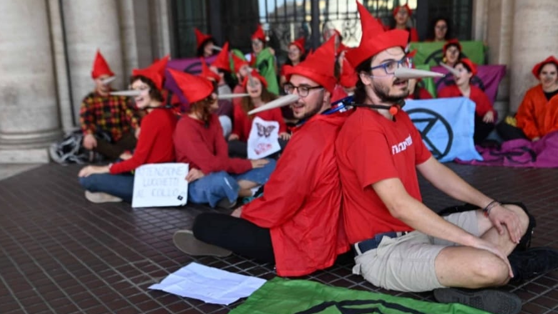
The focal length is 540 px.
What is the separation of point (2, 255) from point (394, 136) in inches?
123

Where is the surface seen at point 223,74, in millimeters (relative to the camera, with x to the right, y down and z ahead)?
(-818, -1217, 8002)

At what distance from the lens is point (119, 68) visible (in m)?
8.87

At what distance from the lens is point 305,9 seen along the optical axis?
34.3ft

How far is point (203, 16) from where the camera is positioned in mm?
10792

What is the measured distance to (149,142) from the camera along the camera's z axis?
17.1 ft

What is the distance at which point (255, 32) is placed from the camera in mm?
9858

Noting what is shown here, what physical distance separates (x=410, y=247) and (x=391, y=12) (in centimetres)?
805

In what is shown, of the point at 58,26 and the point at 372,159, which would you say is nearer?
the point at 372,159

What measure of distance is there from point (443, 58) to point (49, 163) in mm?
6003

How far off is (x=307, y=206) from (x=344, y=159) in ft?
1.33

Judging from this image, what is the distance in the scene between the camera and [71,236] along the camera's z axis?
4537mm

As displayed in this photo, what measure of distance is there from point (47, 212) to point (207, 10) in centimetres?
652

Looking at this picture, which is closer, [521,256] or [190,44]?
[521,256]

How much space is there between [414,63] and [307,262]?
631cm

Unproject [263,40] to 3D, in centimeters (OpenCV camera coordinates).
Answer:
(-26, -196, 908)

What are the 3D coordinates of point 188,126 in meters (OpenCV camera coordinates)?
(-0.82, -0.28, 4.87)

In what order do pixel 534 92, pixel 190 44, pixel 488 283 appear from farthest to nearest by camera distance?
pixel 190 44 > pixel 534 92 > pixel 488 283

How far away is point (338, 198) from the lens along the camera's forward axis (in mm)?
3351

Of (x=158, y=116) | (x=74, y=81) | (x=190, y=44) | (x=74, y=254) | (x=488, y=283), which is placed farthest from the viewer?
(x=190, y=44)

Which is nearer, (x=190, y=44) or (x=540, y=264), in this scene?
(x=540, y=264)

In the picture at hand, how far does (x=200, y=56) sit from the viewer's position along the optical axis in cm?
941

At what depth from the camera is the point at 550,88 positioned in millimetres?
7213
